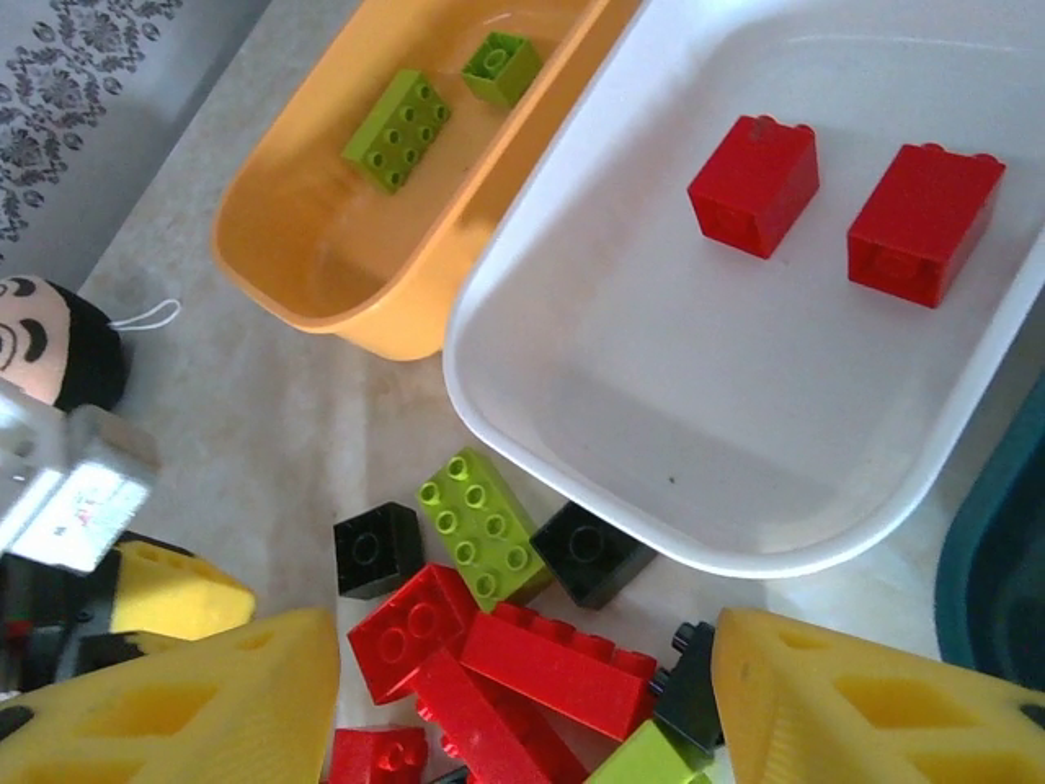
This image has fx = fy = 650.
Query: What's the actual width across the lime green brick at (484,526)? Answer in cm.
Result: roughly 3.3cm
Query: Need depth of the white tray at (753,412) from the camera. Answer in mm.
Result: I'd estimate 238mm.
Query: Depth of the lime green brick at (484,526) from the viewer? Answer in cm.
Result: Roughly 24.9cm from the viewpoint.
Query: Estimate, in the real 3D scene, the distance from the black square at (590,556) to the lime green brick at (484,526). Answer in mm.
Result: About 45mm.
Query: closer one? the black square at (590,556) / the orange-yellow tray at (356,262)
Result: The nearer one is the black square.
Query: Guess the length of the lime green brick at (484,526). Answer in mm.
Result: About 63mm, I think.
